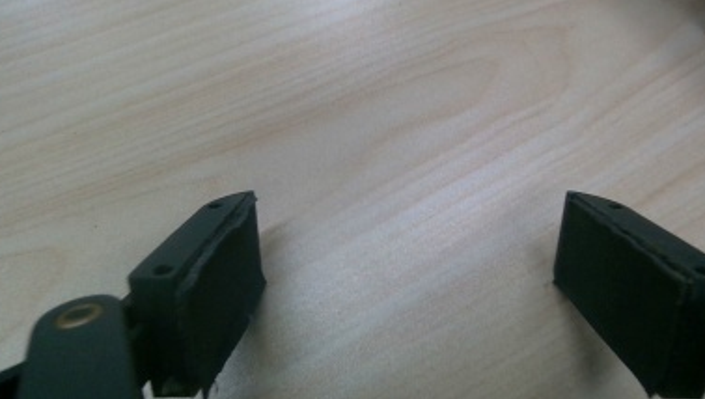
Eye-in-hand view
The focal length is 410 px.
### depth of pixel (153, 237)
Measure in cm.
11.4 centimetres

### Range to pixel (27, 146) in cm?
12.7 centimetres

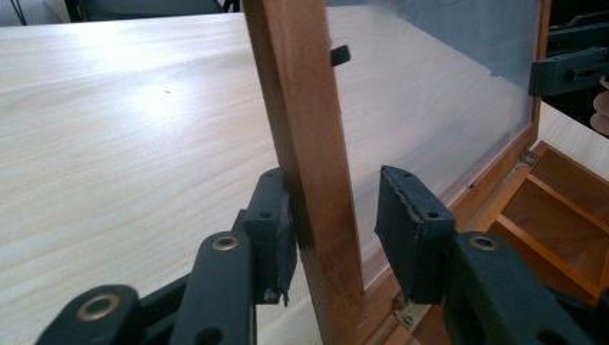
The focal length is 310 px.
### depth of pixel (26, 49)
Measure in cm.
25.7 centimetres

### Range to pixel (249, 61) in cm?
33.3 centimetres

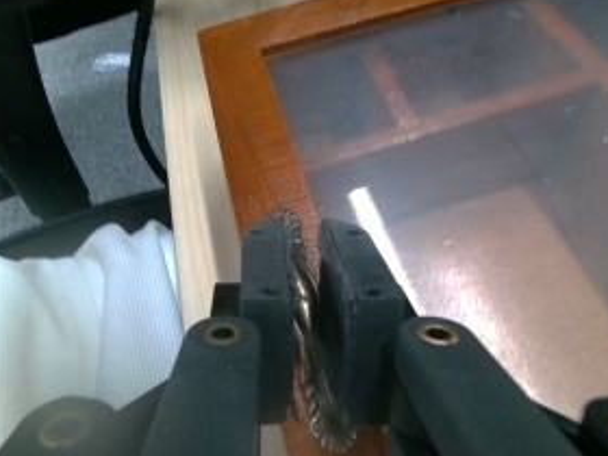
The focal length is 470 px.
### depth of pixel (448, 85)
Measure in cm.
22.4 centimetres

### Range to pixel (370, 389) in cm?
8.6 centimetres

